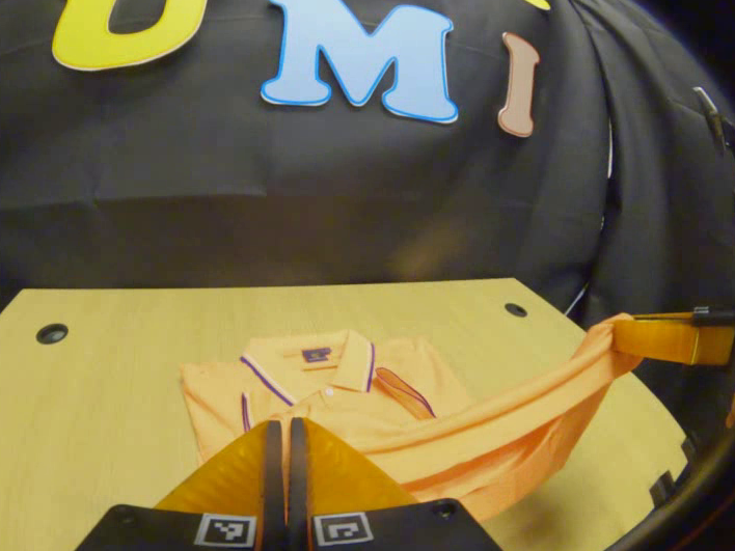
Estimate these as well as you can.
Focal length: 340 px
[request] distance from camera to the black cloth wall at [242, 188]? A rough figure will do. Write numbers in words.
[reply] fifty centimetres
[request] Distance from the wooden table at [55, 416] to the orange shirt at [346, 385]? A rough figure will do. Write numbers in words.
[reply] thirty-six centimetres
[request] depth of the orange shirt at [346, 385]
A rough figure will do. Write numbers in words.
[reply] thirty-nine centimetres
